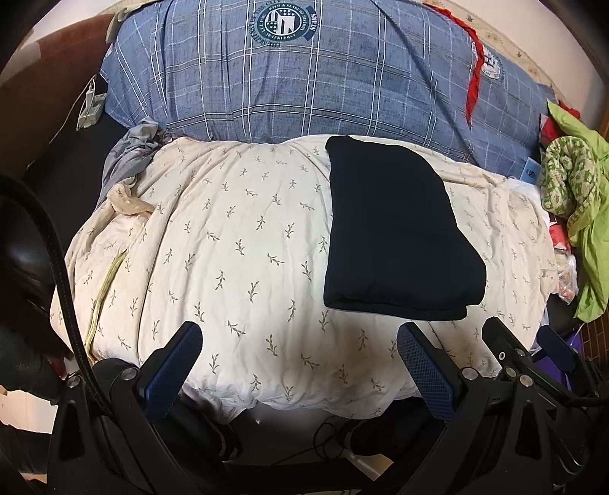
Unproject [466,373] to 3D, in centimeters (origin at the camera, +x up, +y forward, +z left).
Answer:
(-4.4, 6.3, -6.2)

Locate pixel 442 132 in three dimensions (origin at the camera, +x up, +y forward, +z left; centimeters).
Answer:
(32.8, 48.0, -38.3)

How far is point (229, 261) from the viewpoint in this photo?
0.32 m

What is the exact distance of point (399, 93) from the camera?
0.44 metres

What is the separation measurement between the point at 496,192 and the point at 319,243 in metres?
0.50

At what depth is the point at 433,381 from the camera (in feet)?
0.23

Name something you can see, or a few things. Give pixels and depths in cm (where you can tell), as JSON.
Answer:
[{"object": "dark navy garment", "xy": [396, 228], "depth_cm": 29.1}, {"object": "blue plaid duvet", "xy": [304, 76], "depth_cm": 43.1}, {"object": "power strip", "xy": [89, 110]}]

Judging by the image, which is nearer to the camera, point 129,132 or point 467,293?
point 467,293

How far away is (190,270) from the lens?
0.30m

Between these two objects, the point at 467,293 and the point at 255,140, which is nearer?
the point at 467,293

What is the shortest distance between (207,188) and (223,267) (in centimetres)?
17.5

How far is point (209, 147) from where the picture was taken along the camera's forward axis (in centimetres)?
48.1

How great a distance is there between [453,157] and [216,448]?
94.3 centimetres

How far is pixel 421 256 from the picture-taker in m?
0.27

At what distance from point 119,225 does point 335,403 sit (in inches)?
18.00

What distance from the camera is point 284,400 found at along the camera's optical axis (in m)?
0.27

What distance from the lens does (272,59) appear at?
40.1 cm
